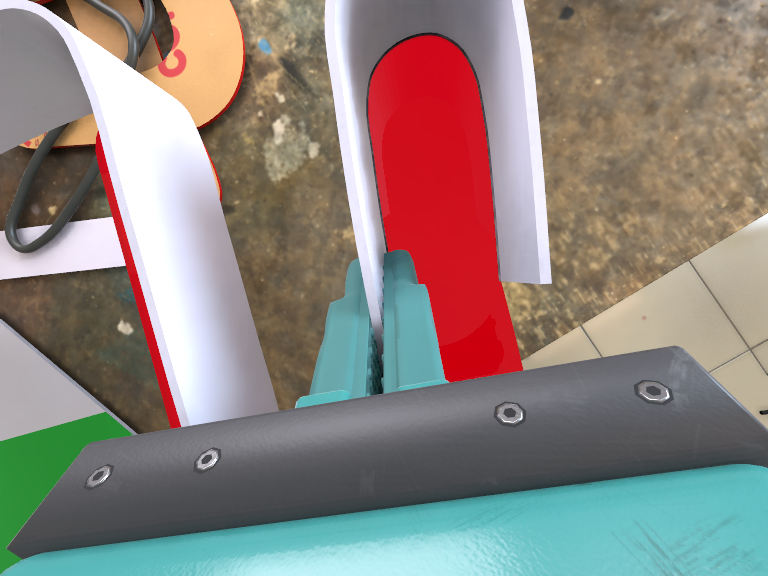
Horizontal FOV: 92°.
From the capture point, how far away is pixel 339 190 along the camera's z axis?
9.86 inches

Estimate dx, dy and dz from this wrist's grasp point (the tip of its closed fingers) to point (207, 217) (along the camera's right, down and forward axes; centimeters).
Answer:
(-7.7, -2.6, 1.1)

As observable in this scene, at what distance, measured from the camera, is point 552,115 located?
234 mm

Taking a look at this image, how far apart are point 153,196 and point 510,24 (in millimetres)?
128

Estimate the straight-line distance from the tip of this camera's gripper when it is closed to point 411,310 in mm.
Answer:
47

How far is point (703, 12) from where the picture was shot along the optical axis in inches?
8.78

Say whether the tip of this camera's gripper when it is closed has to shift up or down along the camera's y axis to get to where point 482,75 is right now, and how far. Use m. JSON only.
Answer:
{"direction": "up", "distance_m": 0.081}

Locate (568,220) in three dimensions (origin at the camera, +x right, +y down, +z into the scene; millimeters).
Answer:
(116, -42, 235)

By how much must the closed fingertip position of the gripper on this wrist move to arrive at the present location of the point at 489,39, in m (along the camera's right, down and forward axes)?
(0.037, -0.082, -0.021)

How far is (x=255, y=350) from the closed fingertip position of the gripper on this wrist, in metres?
0.071

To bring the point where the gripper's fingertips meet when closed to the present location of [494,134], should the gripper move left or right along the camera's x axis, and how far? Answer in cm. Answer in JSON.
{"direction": "right", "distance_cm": 4.4}

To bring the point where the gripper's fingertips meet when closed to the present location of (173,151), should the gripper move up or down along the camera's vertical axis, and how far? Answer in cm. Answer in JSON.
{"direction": "up", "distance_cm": 5.0}

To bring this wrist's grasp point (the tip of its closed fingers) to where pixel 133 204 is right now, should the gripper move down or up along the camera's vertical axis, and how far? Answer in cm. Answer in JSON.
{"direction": "up", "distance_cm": 2.2}

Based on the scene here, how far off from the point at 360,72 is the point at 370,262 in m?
0.087

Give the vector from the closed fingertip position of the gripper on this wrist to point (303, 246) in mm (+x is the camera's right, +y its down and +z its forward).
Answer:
(-55, -23, 101)

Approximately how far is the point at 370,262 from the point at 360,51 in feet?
0.295

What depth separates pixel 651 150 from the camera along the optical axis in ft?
0.749

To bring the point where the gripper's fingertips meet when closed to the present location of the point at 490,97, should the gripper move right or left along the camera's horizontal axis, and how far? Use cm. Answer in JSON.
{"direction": "right", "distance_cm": 4.2}

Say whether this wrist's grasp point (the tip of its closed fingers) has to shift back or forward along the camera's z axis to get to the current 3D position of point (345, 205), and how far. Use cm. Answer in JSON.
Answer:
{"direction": "forward", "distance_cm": 9.8}

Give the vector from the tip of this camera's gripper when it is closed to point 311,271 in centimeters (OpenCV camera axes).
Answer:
(-4.9, -0.6, 10.1)
